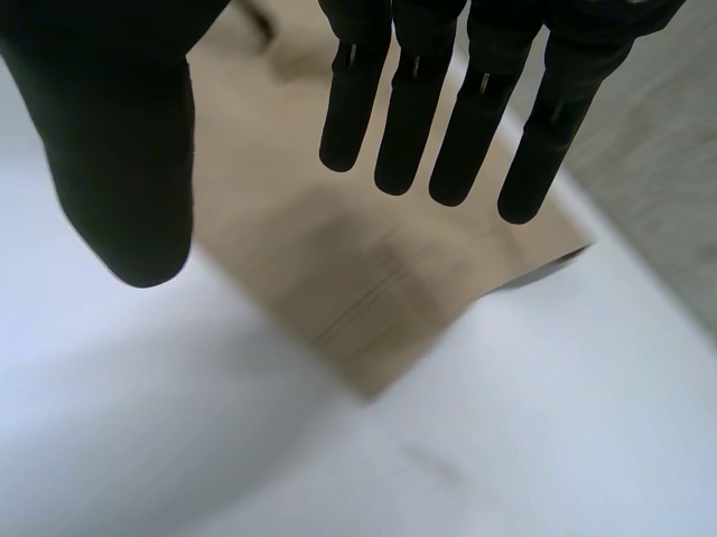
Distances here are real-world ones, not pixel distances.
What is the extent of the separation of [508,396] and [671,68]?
0.497 meters

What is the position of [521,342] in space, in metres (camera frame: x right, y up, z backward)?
(0.128, -0.060, -0.338)

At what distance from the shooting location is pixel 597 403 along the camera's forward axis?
343 mm

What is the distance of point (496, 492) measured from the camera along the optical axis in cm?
24.6

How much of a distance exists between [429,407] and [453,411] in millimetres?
18

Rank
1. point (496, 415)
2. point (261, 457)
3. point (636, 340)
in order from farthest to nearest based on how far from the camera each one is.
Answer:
point (636, 340)
point (496, 415)
point (261, 457)

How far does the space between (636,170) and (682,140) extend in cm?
5.9

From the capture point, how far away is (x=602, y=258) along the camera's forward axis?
0.537 metres

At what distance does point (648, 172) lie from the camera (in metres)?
0.574

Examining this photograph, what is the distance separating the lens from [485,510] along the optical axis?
236 millimetres

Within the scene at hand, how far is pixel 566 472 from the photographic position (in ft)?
0.928

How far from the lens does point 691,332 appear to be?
0.540m

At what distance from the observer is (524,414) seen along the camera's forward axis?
0.295m

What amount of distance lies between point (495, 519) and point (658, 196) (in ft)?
1.689

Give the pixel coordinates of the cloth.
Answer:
(337, 257)

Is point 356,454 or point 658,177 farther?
point 658,177

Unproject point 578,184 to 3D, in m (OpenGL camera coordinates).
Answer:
(0.328, 0.118, -0.642)

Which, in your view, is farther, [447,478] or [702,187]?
[702,187]
